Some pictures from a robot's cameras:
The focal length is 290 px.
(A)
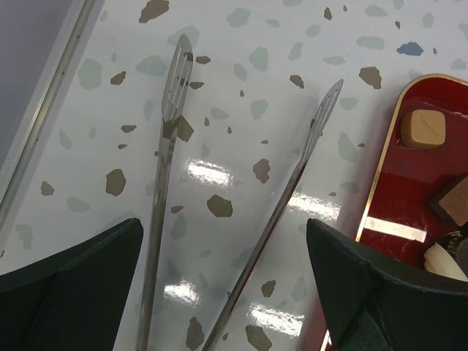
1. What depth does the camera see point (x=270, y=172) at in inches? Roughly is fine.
about 8 inches
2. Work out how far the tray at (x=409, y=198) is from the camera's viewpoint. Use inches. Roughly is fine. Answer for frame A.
about 8 inches
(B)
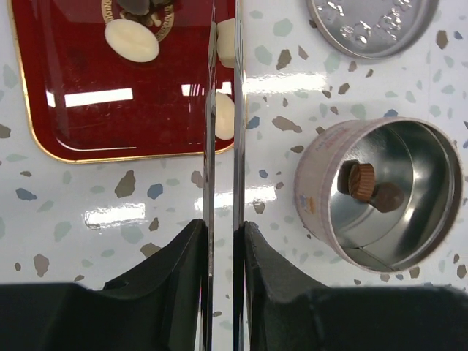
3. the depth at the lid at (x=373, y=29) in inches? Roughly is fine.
about 11 inches
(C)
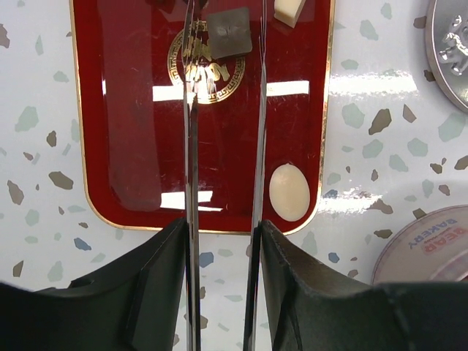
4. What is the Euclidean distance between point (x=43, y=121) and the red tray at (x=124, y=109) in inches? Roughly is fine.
about 3 inches
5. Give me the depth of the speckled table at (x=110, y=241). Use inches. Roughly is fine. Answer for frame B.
about 10 inches
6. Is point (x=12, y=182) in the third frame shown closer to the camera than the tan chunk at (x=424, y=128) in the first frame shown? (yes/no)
no
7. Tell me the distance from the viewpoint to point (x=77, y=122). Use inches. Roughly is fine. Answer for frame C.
about 9 inches
